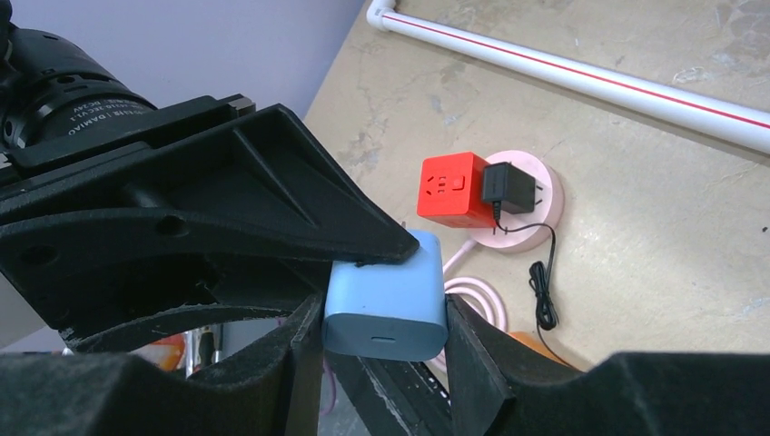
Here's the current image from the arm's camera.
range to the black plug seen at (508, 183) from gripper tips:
225 mm.
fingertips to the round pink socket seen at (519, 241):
255 mm.
